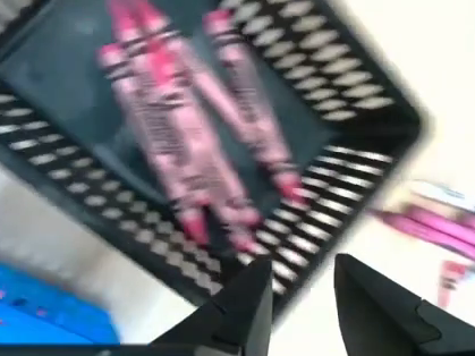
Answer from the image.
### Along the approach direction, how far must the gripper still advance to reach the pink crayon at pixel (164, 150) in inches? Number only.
2.4

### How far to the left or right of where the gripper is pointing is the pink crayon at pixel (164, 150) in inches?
left by 2.2

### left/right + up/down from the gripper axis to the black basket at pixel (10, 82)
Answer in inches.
left by 4.4 / up by 2.0

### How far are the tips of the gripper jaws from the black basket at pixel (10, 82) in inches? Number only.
5.3

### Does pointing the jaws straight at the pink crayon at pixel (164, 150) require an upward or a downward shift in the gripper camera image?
up

